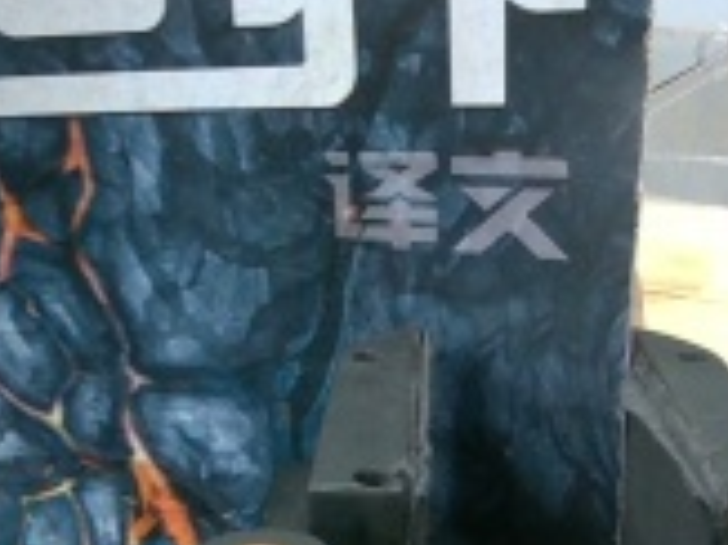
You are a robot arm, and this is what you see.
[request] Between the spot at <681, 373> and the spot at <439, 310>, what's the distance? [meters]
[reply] about 0.023 metres
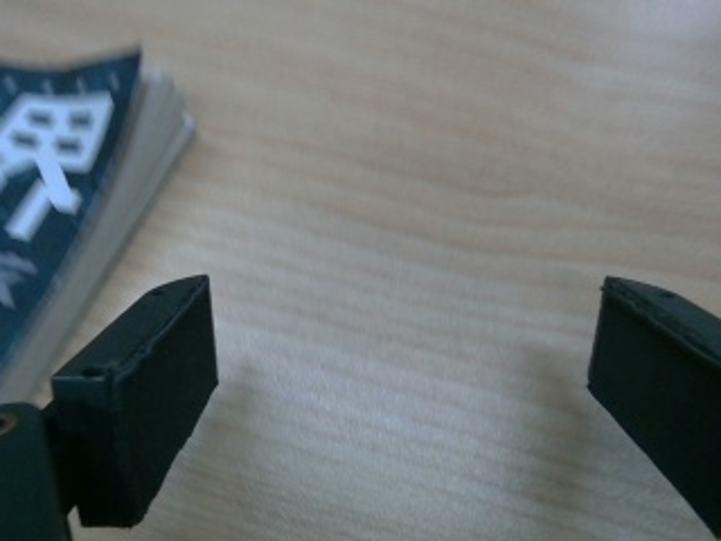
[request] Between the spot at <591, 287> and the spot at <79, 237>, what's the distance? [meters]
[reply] about 0.122 metres
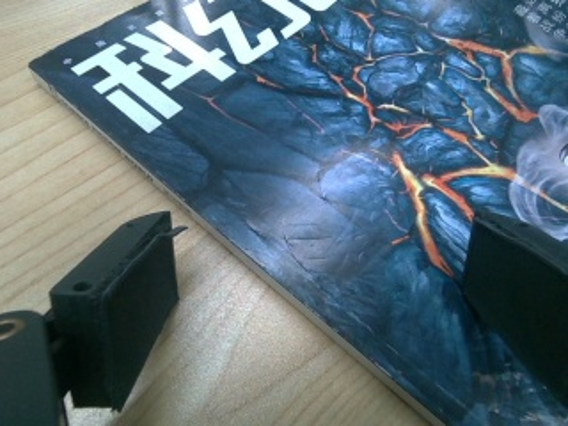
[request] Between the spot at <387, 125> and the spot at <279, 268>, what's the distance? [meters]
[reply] about 0.063 metres
